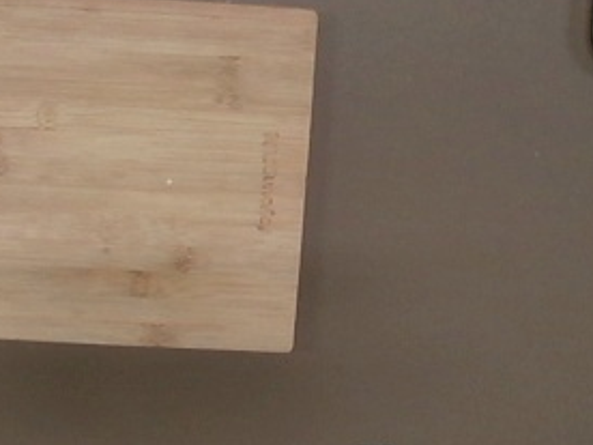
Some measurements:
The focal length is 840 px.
The distance between the lens and point column 203, row 50 is 549 millimetres.
Of point column 95, row 102 and point column 561, row 364, the one sitting further away is point column 561, row 364.
Point column 44, row 190 has a depth from the camera of 548 millimetres.
